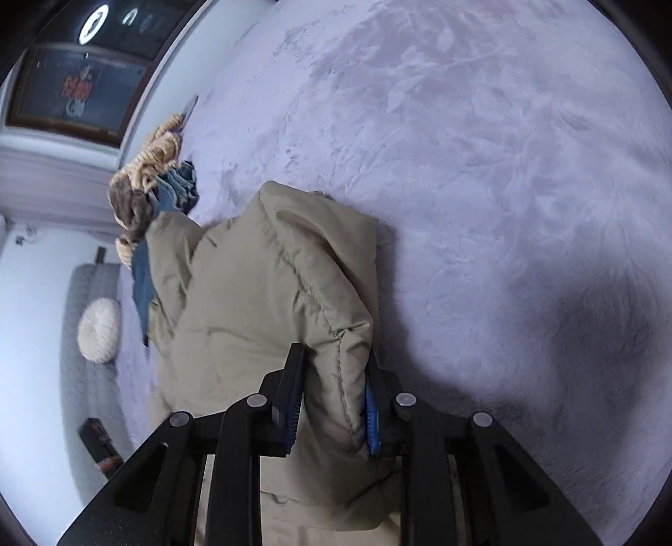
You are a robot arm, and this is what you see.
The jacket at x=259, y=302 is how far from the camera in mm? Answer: 118
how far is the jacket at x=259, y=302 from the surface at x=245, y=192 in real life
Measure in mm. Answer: 159
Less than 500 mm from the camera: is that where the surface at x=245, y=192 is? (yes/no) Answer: yes
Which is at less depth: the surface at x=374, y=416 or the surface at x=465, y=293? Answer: surface at x=374, y=416
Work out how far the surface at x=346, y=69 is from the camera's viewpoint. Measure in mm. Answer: 172
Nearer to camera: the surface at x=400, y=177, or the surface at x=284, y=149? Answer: surface at x=400, y=177
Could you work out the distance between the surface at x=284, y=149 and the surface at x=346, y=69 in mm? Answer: 98
